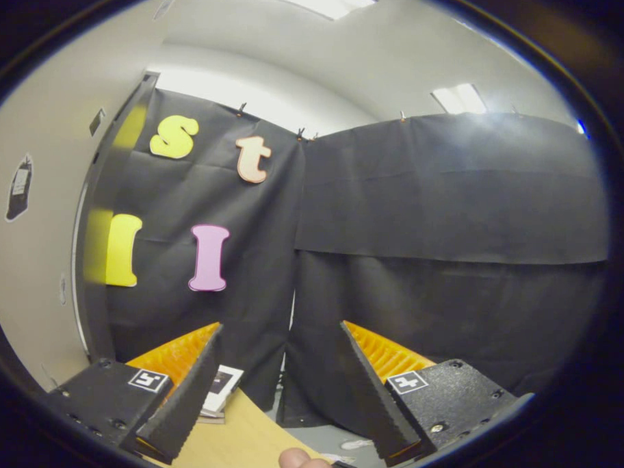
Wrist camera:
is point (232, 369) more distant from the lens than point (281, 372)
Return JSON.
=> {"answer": false}
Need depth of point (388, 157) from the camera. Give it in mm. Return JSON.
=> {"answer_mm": 681}
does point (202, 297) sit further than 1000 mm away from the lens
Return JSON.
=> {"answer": false}
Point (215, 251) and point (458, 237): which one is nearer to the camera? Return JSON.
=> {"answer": "point (458, 237)"}
